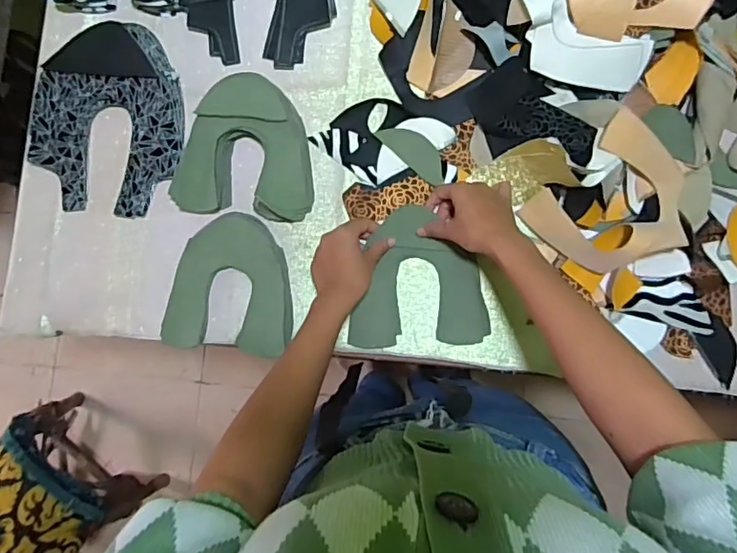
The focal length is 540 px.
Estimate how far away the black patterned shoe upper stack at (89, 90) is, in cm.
69.1
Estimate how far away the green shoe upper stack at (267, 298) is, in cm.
66.2
